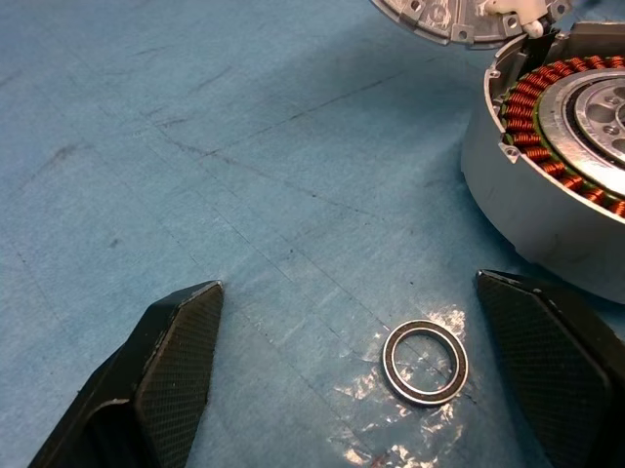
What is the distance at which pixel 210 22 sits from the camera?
0.196m

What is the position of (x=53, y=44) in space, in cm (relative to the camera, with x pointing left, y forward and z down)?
(13.0, 18.9, -9.7)

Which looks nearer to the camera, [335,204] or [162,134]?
[335,204]

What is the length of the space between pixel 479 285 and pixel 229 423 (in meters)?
0.072

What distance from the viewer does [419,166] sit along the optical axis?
134mm

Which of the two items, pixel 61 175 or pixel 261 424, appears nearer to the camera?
pixel 261 424

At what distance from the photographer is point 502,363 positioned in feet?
0.315

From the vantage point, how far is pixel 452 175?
0.431 feet

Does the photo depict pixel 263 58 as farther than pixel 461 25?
Yes

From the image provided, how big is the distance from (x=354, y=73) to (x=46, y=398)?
0.157 metres

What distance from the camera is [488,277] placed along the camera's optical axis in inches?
3.80

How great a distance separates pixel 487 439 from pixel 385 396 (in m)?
0.024

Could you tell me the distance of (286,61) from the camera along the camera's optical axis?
6.83 inches

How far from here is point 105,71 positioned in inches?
6.87

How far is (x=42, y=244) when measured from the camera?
0.399 ft

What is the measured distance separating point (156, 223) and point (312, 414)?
0.252ft

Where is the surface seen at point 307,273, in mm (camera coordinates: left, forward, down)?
(2, 112, 11)
